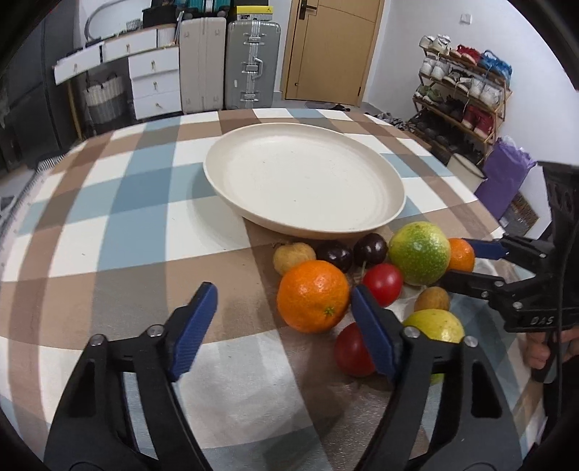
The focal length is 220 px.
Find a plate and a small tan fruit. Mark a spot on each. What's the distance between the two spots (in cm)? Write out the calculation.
Plate: at (300, 180), depth ≈ 24.1 cm
Small tan fruit: at (290, 255), depth ≈ 14.8 cm
Gap across the image ≈ 7.2 cm
Depth gap = 24.1 − 14.8 = 9.3 cm
Straight-line distance = √(gap across the image² + depth gap²) = √(7.2² + 9.3²) = 11.8 cm
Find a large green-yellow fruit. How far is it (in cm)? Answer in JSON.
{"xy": [419, 249], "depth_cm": 14.8}
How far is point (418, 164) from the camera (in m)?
0.343
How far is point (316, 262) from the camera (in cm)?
13.3
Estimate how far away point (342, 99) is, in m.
2.167
